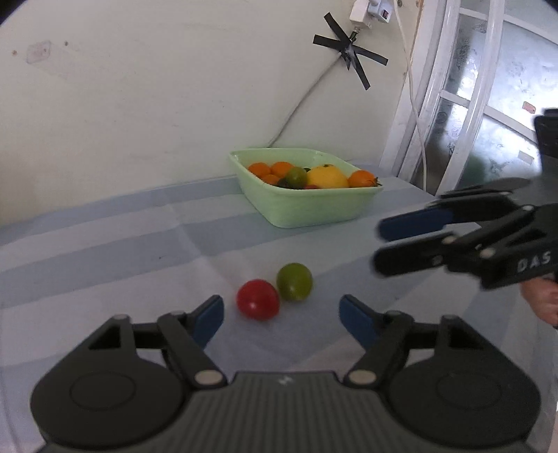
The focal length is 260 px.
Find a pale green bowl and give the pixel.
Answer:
[314, 209]

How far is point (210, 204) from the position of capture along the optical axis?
311 mm

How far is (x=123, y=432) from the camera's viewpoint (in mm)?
34

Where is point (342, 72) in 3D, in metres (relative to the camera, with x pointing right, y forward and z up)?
(0.107, 0.417, 0.322)

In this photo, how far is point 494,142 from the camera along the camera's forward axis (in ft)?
1.402

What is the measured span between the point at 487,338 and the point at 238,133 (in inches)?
16.96

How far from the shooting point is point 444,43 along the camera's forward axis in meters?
0.426

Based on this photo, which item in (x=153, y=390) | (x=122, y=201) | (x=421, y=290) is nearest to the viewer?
(x=153, y=390)

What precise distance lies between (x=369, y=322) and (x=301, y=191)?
0.558 feet

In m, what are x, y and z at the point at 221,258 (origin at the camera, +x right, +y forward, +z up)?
(-0.059, 0.231, -0.018)

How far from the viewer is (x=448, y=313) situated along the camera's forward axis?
21.6 cm

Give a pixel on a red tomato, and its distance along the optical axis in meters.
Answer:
(258,300), 0.172 meters

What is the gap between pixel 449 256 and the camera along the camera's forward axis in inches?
5.11

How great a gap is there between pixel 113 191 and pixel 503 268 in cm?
41.5

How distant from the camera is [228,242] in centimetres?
25.3

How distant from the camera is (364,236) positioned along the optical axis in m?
0.305

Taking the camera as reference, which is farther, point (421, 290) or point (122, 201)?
point (122, 201)

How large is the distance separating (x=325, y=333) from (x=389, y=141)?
61.0 centimetres

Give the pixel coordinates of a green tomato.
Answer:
(294, 282)

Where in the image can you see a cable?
[302, 100]

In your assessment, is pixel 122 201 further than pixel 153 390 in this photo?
Yes
